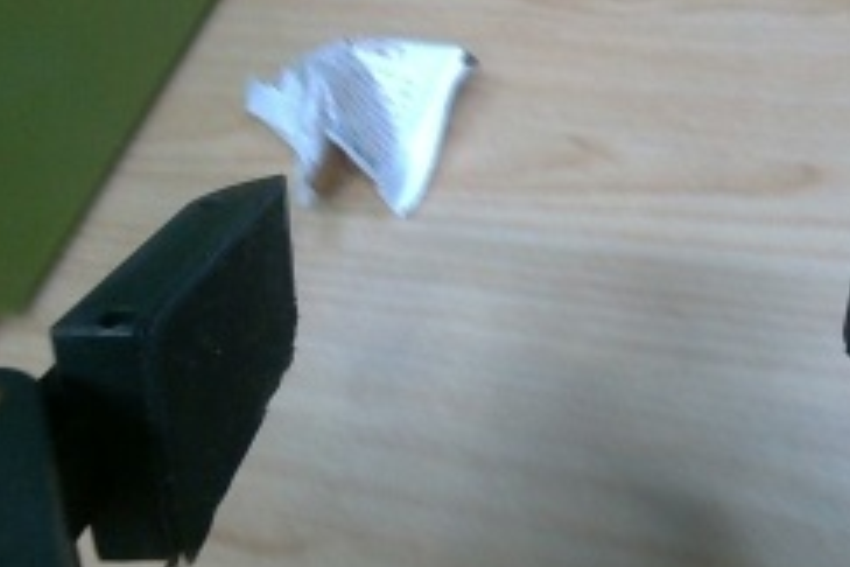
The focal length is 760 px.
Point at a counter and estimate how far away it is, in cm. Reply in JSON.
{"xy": [736, 36], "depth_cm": 19.5}
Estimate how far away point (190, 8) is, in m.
0.208
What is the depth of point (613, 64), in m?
0.193
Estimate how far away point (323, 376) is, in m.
0.149
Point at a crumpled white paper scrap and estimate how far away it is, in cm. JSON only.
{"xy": [369, 117], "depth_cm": 17.1}
